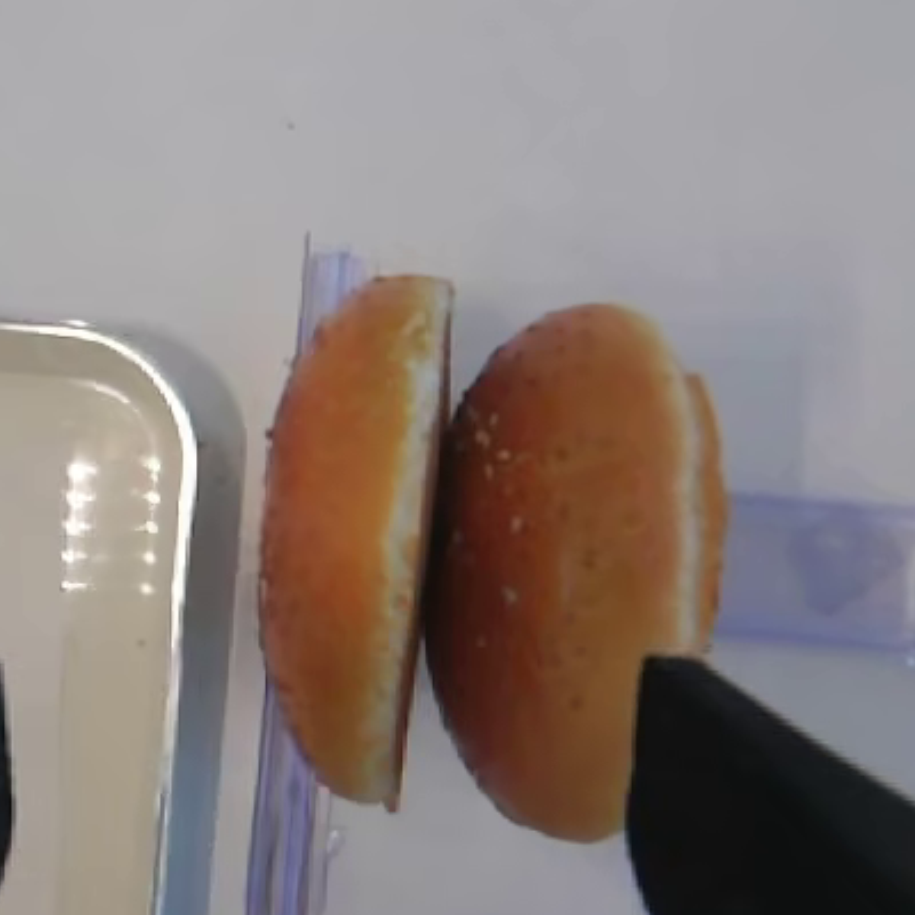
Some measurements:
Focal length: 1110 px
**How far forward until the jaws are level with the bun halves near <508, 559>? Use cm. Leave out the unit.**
5.2

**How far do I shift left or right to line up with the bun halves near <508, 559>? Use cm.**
right: 3.0

